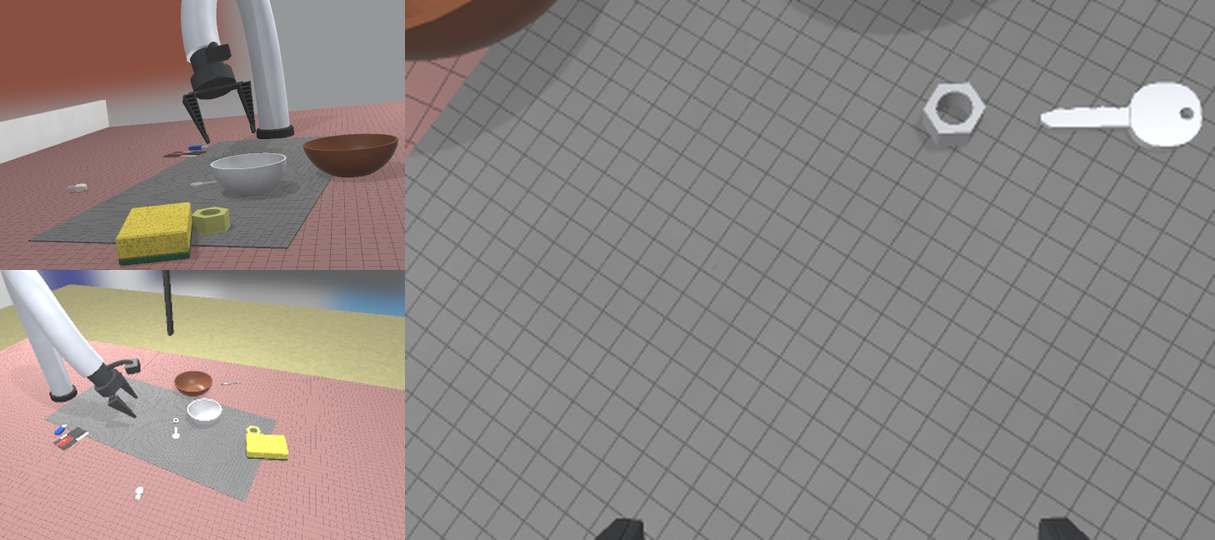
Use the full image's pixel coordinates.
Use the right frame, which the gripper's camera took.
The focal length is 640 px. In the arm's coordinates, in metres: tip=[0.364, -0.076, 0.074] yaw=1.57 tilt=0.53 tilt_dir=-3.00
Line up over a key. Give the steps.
Key: at (1140, 117)
Spot straight below the gripper: (854, 513)
Gap right in the picture ~ 0.087 m
Gap up in the picture ~ 0.117 m
Picture right, in the arm's axes = (cos(yaw), sin(yaw)) = (cos(1.57), sin(1.57)) = (0.001, 1.000)
Picture up, in the arm's axes = (-sin(yaw), cos(yaw)) = (-1.000, 0.001)
Move = gap right * picture right + gap up * picture up = 0.087 * (0.001, 1.000) + 0.117 * (-1.000, 0.001) = (-0.117, 0.087) m
Goal = tip + move = (0.364, -0.076) + (-0.117, 0.087) = (0.247, 0.011) m
Distance to move = sqrt((-0.117)**2 + 0.087**2) = 0.146 m
Lined up already (within 0.02 m)? 0.146 >= 0.02, so no
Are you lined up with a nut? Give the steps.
Nut: at (955, 99)
Spot straight below the gripper: (854, 513)
Gap right in the picture ~ 0.033 m
Gap up in the picture ~ 0.125 m
Picture right, in the arm's axes = (cos(yaw), sin(yaw)) = (cos(1.57), sin(1.57)) = (0.001, 1.000)
Picture up, in the arm's axes = (-sin(yaw), cos(yaw)) = (-1.000, 0.001)
Move = gap right * picture right + gap up * picture up = 0.033 * (0.001, 1.000) + 0.125 * (-1.000, 0.001) = (-0.125, 0.033) m
Goal = tip + move = (0.364, -0.076) + (-0.125, 0.033) = (0.239, -0.043) m
Distance to move = sqrt((-0.125)**2 + 0.033**2) = 0.129 m
Lined up (within 0.02 m)? 0.129 >= 0.02, so no
